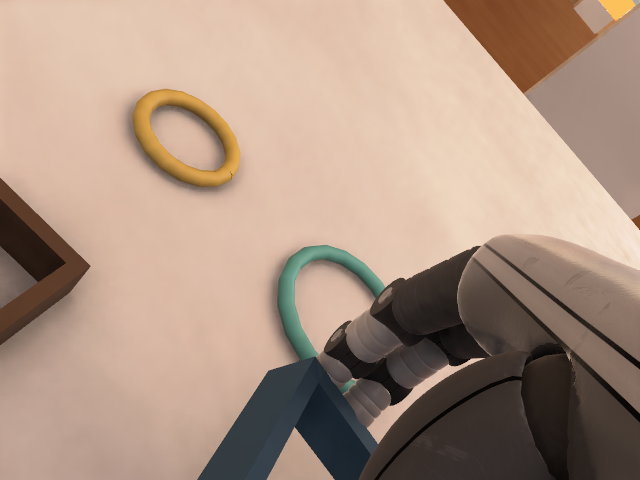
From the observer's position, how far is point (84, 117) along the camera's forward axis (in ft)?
0.86

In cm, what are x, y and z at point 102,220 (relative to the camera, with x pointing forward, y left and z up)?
(24.0, 9.5, 0.9)

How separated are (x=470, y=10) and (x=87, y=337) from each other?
2166 mm

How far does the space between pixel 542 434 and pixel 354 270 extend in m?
0.26

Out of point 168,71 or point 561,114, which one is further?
point 561,114

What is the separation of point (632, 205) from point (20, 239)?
58.49 inches

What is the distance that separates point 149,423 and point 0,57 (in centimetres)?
17.8

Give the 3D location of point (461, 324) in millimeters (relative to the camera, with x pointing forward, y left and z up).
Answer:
(167, -43, -26)

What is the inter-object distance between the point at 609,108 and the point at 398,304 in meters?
1.35

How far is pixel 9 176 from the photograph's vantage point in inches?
8.74

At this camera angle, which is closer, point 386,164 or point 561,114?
point 386,164

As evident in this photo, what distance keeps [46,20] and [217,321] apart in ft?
0.58

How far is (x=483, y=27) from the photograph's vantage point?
2077 millimetres

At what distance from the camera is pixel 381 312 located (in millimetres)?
168

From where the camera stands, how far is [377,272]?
0.35m

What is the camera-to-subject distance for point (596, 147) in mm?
1347

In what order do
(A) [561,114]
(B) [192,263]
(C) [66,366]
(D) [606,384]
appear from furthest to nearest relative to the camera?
(A) [561,114] > (B) [192,263] > (C) [66,366] > (D) [606,384]

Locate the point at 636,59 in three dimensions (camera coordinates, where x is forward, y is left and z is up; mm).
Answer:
(1226, -708, 404)

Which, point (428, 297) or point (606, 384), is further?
point (428, 297)

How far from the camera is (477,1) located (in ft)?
6.70

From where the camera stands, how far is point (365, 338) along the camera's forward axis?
0.576 ft

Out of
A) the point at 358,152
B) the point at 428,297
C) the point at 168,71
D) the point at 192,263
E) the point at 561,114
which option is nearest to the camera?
the point at 428,297

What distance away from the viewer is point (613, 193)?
138.4cm
